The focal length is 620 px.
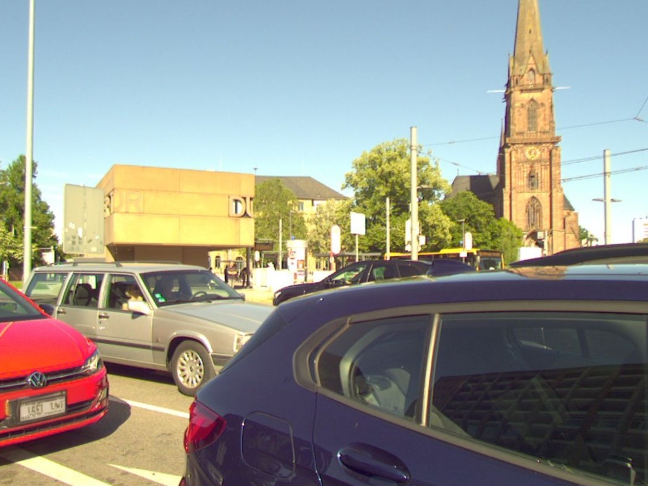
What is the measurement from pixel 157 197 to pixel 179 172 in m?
2.16

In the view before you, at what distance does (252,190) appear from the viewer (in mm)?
40765

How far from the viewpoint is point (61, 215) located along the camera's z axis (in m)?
14.0

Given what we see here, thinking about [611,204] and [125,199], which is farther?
[125,199]

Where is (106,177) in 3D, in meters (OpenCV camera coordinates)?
(-14.41, -4.24, 40.10)

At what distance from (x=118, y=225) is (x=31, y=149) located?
2125 centimetres

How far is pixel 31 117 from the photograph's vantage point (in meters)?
15.9

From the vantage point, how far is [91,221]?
48.7 ft

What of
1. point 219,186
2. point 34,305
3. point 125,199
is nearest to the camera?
point 34,305

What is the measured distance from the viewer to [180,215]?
3850 cm

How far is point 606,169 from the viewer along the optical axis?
31201 mm

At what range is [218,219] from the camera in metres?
39.6

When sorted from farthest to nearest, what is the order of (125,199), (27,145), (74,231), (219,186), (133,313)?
1. (219,186)
2. (125,199)
3. (27,145)
4. (74,231)
5. (133,313)

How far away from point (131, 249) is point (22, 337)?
37281mm

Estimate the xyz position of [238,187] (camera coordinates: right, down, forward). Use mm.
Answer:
(-5660, -3588, 40346)

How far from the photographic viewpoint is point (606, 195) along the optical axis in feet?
102

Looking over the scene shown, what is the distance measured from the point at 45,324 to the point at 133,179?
110 feet

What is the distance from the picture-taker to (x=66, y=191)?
14.2 metres

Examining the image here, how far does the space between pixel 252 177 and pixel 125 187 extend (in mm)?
8388

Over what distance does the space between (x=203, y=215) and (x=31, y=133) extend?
76.5ft

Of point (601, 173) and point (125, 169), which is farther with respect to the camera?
point (125, 169)

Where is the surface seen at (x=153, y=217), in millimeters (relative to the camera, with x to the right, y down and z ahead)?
(-10572, -1557, 37659)

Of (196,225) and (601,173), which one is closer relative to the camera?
(601,173)
